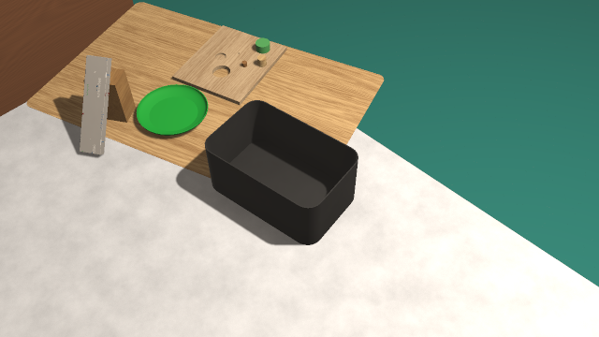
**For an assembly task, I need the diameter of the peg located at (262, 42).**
3 cm

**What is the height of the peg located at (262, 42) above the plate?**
2 cm

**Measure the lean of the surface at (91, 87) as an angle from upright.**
41 degrees

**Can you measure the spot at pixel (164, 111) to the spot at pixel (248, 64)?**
22 cm

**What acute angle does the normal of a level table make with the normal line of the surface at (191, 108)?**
1 degree

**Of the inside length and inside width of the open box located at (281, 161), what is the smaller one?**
15 cm

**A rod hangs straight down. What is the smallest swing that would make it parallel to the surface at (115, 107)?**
0 degrees

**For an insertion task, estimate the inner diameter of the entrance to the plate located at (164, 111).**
14 cm

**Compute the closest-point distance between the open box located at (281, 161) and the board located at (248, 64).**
11 cm

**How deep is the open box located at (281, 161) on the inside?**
11 cm

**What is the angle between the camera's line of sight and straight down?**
40 degrees

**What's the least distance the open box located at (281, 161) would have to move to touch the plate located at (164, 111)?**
11 cm

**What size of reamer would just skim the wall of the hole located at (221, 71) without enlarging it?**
4 cm

